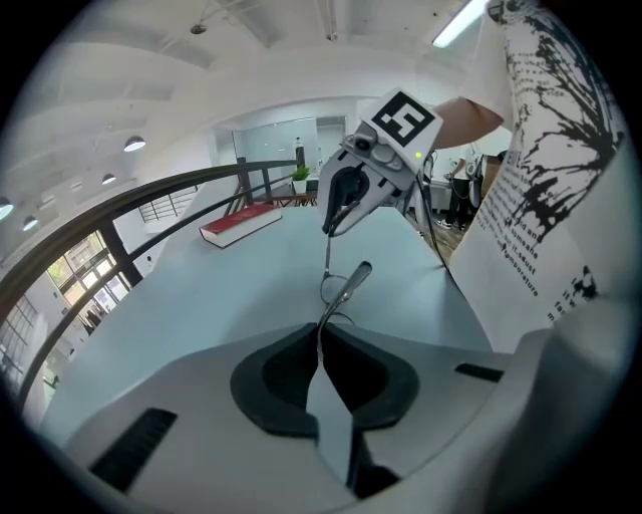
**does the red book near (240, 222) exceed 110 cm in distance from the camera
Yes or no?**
No.

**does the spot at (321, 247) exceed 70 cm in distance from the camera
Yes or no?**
No.

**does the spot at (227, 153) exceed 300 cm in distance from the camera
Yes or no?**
Yes.

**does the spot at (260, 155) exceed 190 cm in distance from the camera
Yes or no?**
Yes.

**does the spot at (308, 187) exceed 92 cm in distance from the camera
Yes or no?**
Yes.

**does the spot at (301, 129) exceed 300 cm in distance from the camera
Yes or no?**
Yes.

